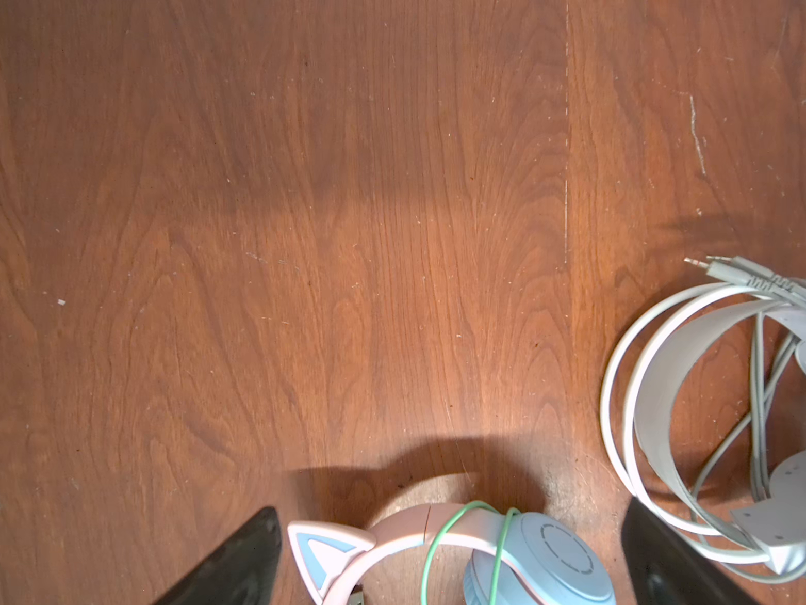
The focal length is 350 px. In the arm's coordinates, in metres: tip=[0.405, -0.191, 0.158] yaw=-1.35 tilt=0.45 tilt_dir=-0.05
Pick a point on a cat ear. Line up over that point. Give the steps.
Cat ear: at (326, 545)
Spot straight below the gripper: (423, 393)
Error right in the image ≈ -0.059 m
Error up in the image ≈ -0.076 m
Image right, in the arm's axes = (cos(yaw), sin(yaw)) = (cos(-1.35), sin(-1.35)) = (0.219, -0.976)
Image up, in the arm's axes = (-sin(yaw), cos(yaw)) = (0.976, 0.219)
Move = error right × image right + error up × image up = -0.059 × (0.219, -0.976) + (-0.076) × (0.976, 0.219) = (-0.087, 0.041) m
New position = tip + move = (0.405, -0.191) + (-0.087, 0.041) = (0.318, -0.150) m
Distance to move = √((-0.087)² + 0.041²) = 0.096 m
Lined up already (within 0.02 m)? 0.096 ≥ 0.02, so no
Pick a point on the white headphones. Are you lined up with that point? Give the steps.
White headphones: at (553, 582)
Spot straight below the gripper: (423, 393)
Error right in the image ≈ 0.064 m
Error up in the image ≈ -0.081 m
Image right, in the arm's axes = (cos(yaw), sin(yaw)) = (cos(-1.35), sin(-1.35)) = (0.219, -0.976)
Image up, in the arm's axes = (-sin(yaw), cos(yaw)) = (0.976, 0.219)
Move = error right × image right + error up × image up = 0.064 × (0.219, -0.976) + (-0.081) × (0.976, 0.219) = (-0.065, -0.080) m
New position = tip + move = (0.405, -0.191) + (-0.065, -0.080) = (0.340, -0.271) m
Distance to move = √((-0.065)² + (-0.080)²) = 0.103 m
Lined up (within 0.02 m)? 0.103 ≥ 0.02, so no
